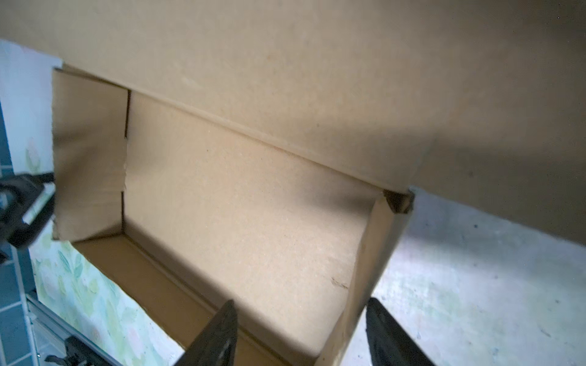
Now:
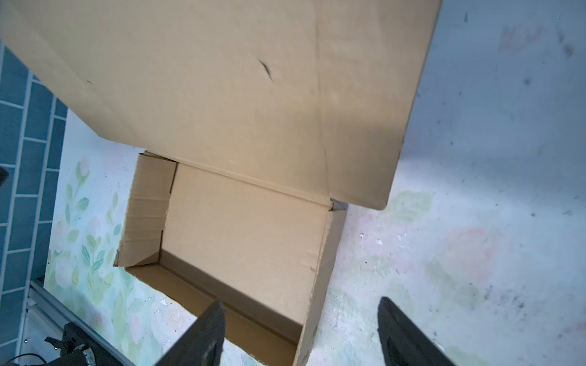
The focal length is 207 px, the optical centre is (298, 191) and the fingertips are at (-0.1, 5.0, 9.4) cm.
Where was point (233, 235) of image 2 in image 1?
[220, 210]
